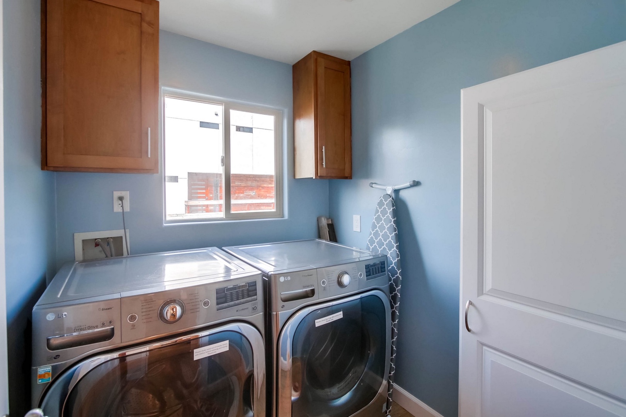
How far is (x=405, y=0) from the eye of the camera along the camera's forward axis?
1601 millimetres

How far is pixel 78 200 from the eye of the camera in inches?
66.0

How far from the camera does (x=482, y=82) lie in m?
1.55

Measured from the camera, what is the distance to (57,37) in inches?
52.6

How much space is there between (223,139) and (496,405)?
2191mm

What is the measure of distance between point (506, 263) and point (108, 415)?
1578 mm

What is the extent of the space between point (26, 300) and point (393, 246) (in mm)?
1813

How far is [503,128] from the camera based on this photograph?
1159 mm

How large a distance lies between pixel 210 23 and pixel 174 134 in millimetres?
741

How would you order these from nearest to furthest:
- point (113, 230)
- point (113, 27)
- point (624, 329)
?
point (624, 329) → point (113, 27) → point (113, 230)

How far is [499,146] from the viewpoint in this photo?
1.17 m

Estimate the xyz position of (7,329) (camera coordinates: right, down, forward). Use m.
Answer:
(-0.93, 0.37, 0.89)

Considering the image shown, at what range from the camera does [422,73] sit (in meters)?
1.82

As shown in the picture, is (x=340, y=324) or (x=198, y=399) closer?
(x=198, y=399)

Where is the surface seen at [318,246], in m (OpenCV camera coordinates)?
(0.04, 0.28, 2.11)

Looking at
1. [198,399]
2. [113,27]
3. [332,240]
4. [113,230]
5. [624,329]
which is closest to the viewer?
[624,329]

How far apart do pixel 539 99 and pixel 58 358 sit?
185 centimetres

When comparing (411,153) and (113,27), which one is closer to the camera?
(113,27)

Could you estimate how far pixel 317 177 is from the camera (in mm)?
2188

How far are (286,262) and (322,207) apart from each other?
1072mm

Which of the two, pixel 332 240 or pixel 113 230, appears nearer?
pixel 113 230

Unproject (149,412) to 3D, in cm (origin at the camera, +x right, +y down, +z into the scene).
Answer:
(-61, 77, 110)

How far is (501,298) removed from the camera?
1.19 metres
